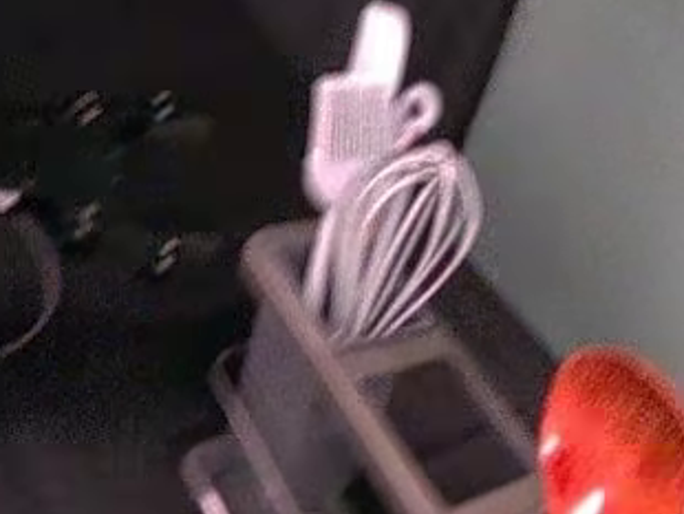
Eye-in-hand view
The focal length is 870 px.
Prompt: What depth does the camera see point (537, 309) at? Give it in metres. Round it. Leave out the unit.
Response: 1.04

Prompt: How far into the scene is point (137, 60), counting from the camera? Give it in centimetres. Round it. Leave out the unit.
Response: 77

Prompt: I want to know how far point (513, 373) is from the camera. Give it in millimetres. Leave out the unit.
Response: 584

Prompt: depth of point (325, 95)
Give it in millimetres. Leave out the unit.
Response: 321

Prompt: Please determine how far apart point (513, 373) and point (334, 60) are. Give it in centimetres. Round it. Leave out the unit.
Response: 55

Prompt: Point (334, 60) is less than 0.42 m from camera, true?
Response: no

